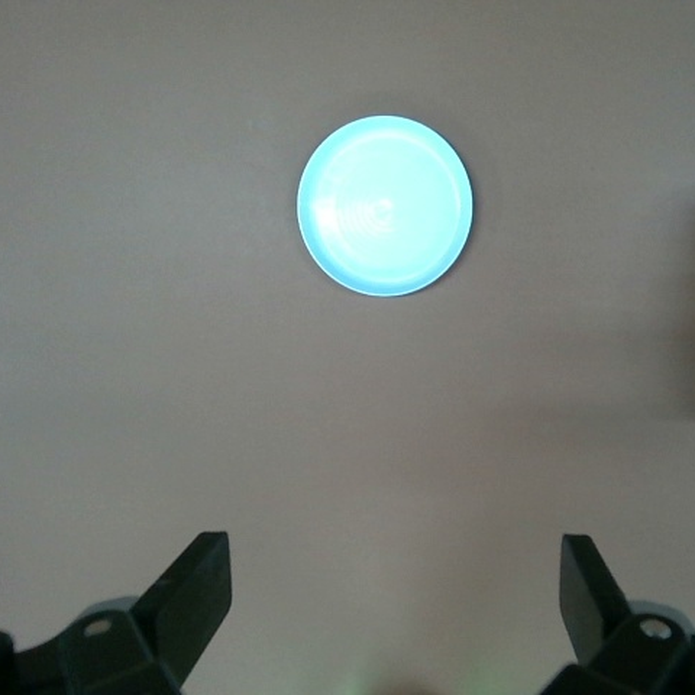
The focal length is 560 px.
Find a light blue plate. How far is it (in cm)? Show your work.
Pixel: (385, 201)
Edges: (384, 116), (384, 296)
Size in the image = 296 - 116 = 180 px
True size ≈ 18.5 cm
Distance = focal length * true size / size in the image = 560 * 18.5 / 180 = 57.6 cm
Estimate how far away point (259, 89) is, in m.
0.590
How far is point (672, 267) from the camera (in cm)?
60.1
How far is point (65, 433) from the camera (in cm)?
66.3
